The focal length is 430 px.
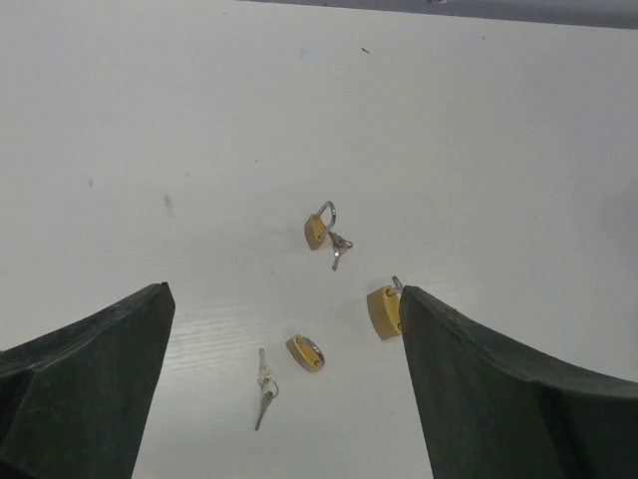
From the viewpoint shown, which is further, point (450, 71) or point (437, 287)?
point (450, 71)

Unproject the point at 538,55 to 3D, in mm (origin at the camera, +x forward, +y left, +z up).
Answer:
(656, -327, 274)

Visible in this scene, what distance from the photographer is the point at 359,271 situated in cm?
45.5

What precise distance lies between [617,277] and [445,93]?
31.9 centimetres

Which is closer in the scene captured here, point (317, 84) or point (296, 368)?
point (296, 368)

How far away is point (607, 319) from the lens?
1.729 ft

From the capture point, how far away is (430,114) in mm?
556

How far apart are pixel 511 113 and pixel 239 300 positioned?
1.477ft

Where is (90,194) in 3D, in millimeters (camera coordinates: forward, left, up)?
(401, 218, 43)

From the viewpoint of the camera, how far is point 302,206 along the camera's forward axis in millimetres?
461

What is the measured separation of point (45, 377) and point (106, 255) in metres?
0.35

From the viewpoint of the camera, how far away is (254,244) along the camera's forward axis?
0.43 m

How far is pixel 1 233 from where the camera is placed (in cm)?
36.8

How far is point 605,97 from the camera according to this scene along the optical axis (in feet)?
2.19

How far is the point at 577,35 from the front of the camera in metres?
0.70

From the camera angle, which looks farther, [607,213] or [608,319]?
[607,213]

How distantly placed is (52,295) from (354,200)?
30.9 cm

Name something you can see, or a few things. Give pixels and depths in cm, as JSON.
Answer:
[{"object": "key", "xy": [337, 246], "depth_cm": 45.4}]
